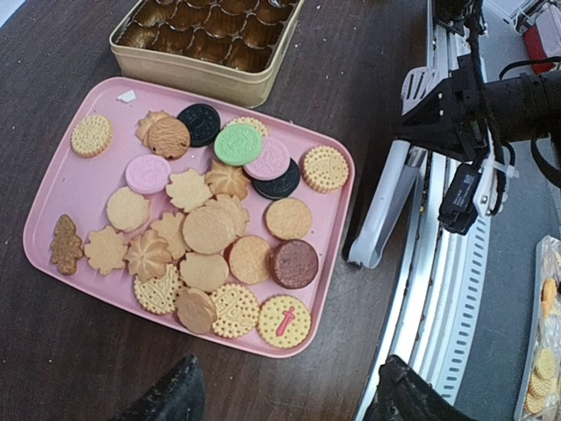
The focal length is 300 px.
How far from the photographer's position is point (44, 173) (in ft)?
0.797

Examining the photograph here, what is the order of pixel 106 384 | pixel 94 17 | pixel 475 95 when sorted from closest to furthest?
pixel 475 95 → pixel 106 384 → pixel 94 17

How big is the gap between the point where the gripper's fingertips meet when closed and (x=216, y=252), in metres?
0.164

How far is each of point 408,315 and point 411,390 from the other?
9.51 inches

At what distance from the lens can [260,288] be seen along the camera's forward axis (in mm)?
260

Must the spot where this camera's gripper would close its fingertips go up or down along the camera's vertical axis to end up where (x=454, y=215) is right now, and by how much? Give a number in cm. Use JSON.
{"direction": "up", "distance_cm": 5.6}

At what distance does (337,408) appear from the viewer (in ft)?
0.820

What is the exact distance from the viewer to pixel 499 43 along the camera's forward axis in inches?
17.82

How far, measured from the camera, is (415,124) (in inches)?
10.39

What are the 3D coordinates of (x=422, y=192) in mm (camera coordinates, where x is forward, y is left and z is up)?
(320, -156, 31)

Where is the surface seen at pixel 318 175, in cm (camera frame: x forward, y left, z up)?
(28.3, -2.9, 4.2)

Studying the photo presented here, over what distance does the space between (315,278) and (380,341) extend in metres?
0.098

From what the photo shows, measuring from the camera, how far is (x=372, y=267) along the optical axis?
0.284 meters

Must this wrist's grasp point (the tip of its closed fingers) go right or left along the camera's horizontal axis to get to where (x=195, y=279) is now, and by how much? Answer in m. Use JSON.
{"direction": "left", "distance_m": 0.079}

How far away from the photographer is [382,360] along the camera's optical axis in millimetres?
268

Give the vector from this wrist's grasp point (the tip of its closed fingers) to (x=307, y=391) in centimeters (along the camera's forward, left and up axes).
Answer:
(15.6, -1.7, -11.1)

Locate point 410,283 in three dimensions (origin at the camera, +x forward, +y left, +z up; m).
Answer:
(0.293, -0.131, -0.069)

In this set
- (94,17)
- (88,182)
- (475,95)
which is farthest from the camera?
(94,17)

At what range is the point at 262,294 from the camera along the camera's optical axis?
259 mm

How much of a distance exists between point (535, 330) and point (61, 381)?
0.581 meters

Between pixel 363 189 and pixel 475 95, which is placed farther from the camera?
pixel 363 189

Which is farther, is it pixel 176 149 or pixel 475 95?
pixel 176 149

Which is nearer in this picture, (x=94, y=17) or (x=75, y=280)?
(x=75, y=280)

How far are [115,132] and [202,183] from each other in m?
0.119

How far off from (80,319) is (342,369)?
0.259 metres

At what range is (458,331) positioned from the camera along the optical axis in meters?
0.288

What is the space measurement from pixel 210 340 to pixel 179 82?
0.254 meters
